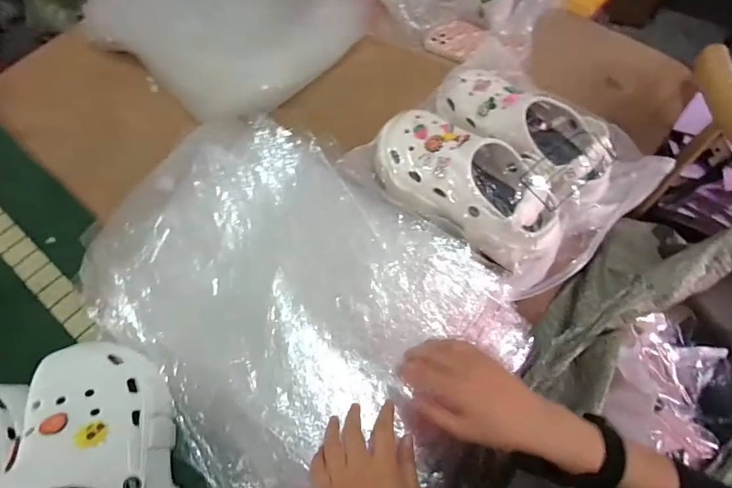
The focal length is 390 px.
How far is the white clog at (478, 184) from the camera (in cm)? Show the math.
Edge pixels: (379, 131), (560, 242)
True span: about 27.0 cm
Span in the image = sqrt((560 - 379)^2 + (242 - 131)^2) = 212 px
Distance from the camera = focal length * true span / span in the image = 390 * 27.0 / 212 = 49.7 cm
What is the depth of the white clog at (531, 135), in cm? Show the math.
Edge pixels: (450, 73), (608, 182)
True span: about 25.5 cm
Span in the image = sqrt((608 - 450)^2 + (182 - 73)^2) = 192 px
Distance from the camera = focal length * true span / span in the image = 390 * 25.5 / 192 = 51.8 cm
